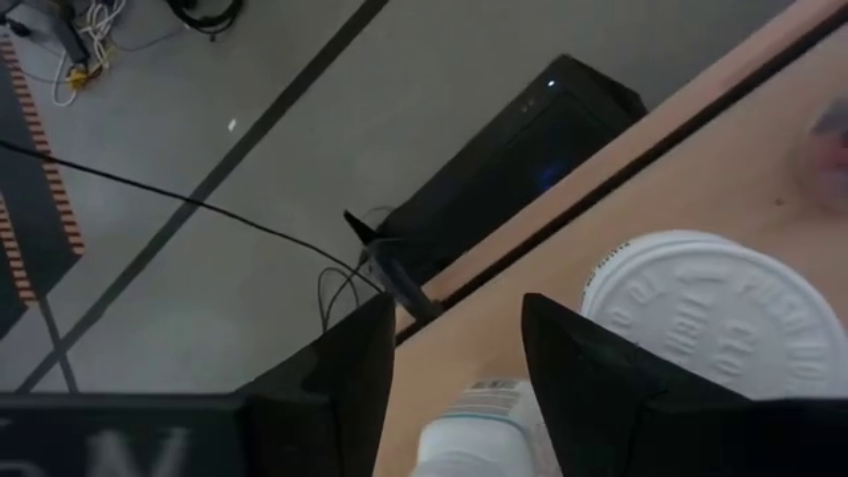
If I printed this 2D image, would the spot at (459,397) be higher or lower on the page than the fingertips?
Lower.
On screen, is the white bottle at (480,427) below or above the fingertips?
Below.
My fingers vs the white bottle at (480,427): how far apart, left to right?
Right by 0.7 centimeters.
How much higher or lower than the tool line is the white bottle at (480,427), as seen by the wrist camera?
Down by 4.5 centimeters.
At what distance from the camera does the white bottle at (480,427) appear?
Approx. 13.4 centimeters.
